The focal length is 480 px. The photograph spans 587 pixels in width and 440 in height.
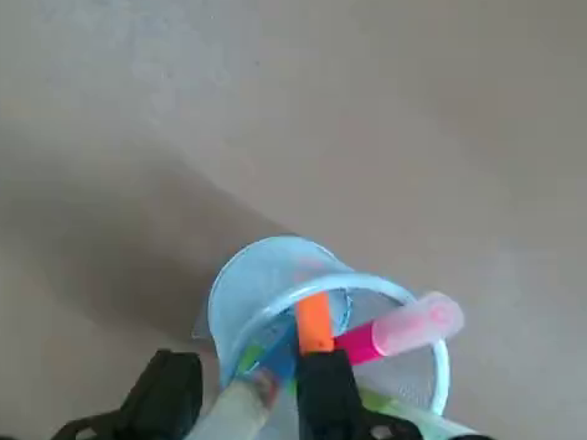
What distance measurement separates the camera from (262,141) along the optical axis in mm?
248

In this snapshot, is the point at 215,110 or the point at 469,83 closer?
the point at 215,110

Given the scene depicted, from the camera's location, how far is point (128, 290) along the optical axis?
24.3cm

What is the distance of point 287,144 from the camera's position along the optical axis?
9.90 inches

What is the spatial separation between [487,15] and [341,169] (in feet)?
0.390

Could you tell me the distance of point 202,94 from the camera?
0.237m

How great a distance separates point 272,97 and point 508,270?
18.0 centimetres

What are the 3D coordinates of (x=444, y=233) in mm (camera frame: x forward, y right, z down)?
(283, 89, 8)

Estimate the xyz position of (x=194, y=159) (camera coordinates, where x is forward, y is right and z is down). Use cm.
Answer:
(24.1, -5.0, -3.1)

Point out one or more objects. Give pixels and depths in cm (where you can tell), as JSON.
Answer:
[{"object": "pink pen", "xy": [405, 326], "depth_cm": 15.3}, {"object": "orange pen", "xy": [313, 321], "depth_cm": 16.3}, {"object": "blue pen", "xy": [278, 363]}, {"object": "clear cup", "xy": [255, 279]}]

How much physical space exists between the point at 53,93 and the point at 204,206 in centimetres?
8.8

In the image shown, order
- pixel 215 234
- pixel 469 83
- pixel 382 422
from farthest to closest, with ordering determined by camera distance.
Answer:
pixel 469 83
pixel 215 234
pixel 382 422

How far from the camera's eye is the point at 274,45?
0.793 ft

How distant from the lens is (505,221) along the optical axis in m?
0.292

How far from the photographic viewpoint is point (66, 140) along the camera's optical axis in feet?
0.737

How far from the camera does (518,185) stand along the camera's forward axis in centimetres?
29.0

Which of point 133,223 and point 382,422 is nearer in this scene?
point 382,422
